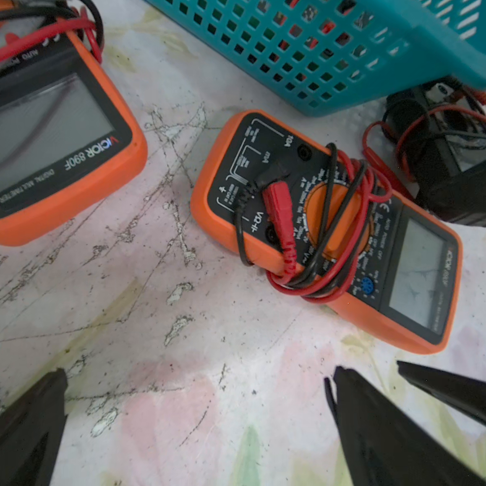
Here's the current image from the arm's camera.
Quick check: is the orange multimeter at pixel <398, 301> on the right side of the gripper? yes
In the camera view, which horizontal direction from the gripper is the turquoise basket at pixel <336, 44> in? right
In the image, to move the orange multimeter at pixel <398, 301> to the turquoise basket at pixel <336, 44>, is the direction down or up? up
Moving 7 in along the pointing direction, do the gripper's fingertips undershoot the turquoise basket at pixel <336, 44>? no
